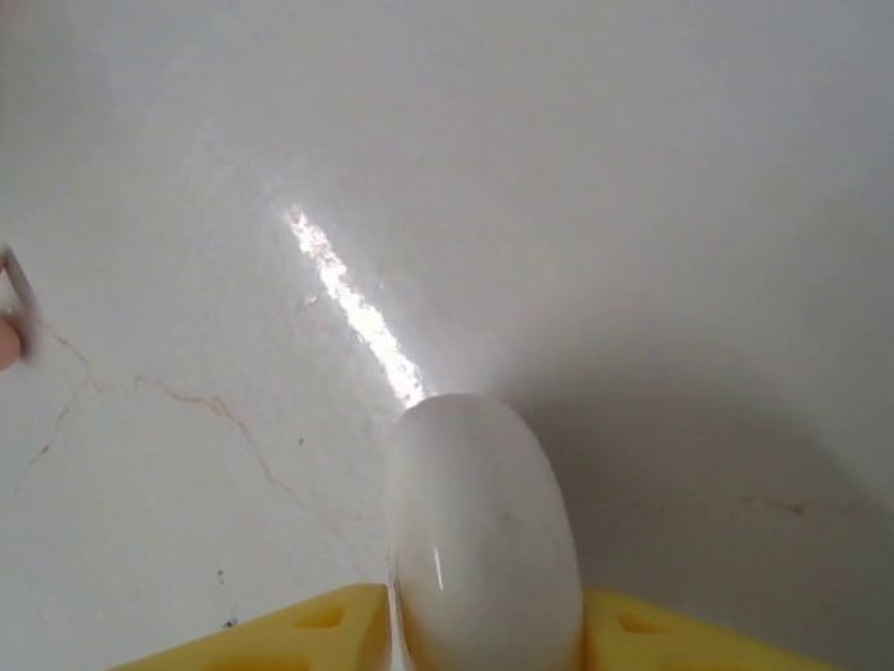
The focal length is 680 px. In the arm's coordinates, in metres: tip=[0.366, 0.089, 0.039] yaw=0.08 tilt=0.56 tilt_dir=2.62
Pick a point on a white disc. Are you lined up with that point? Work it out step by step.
White disc: pixel (483, 572)
Going straight down, the gripper lands at: (480, 617)
Error right in the picture ≈ 0.008 m
Error up in the picture ≈ 0.015 m
Picture right, in the arm's axes = (cos(yaw), sin(yaw)) = (cos(0.08), sin(0.08)) = (0.997, 0.080)
Picture up, in the arm's axes = (-sin(yaw), cos(yaw)) = (-0.080, 0.997)
Move = error right · picture right + error up · picture up = 0.008 · (0.997, 0.080) + 0.015 · (-0.080, 0.997) = (0.007, 0.016) m
Target = tip + move = (0.366, 0.089) + (0.007, 0.016) = (0.373, 0.105) m
Length of the move = √(0.007² + 0.016²) = 0.017 m
Lined up (within 0.02 m)? 0.017 < 0.02, so yes
